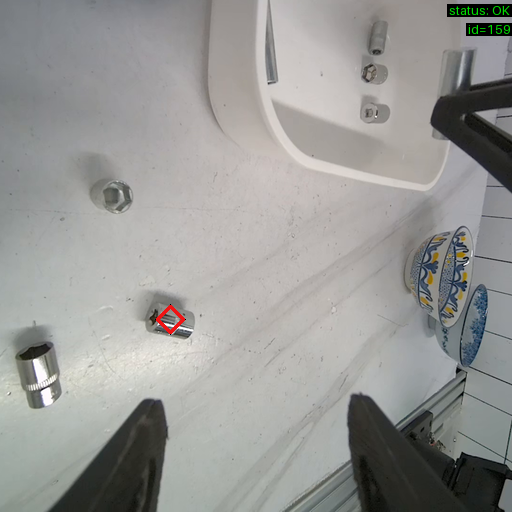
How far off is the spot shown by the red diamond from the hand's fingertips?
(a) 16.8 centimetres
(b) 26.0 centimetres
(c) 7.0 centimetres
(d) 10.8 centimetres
(d) 10.8 centimetres
